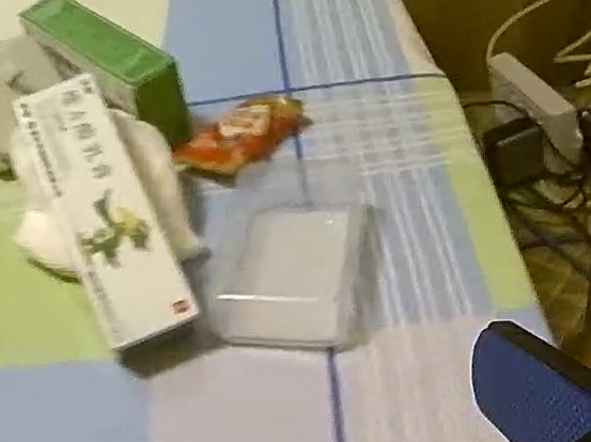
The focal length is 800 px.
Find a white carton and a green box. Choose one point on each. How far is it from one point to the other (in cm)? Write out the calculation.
White carton: pixel (128, 271), depth ≈ 33.0 cm
Green box: pixel (135, 74), depth ≈ 41.2 cm
Offset across the image ≈ 8.9 cm
Depth offset = 41.2 − 33.0 = 8.2 cm
Total distance = √(offset across the image² + depth offset²) = √(8.9² + 8.2²) = 12.1 cm
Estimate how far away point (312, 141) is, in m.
0.43
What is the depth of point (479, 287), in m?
0.34
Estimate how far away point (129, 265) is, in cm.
33.2
